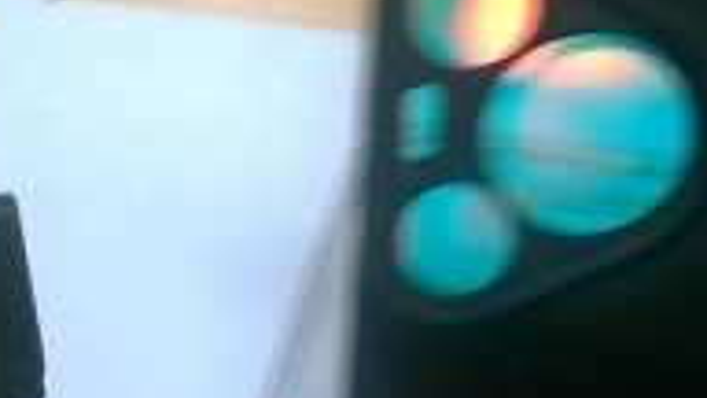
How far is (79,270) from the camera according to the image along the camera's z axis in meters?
0.23

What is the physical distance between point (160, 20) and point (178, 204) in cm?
8.0

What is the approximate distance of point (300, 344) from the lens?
209 millimetres

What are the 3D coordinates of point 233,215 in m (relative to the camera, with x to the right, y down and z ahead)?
(-0.035, 0.005, 0.235)

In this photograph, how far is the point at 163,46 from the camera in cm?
27.9

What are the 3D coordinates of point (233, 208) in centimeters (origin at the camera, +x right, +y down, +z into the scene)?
(-3.5, 0.3, 23.7)

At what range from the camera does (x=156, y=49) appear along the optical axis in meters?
0.28

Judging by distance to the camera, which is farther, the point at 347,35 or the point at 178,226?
the point at 347,35

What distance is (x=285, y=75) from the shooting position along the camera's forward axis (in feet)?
0.85

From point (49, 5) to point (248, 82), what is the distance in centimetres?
9.4

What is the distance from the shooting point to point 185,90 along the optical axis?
0.27m

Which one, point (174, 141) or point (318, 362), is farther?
point (174, 141)

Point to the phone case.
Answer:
(624, 348)

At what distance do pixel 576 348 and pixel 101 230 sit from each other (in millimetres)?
159

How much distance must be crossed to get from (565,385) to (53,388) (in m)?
0.14

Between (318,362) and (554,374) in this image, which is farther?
(318,362)

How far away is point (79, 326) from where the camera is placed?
0.739 feet

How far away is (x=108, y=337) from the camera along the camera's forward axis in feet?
0.73
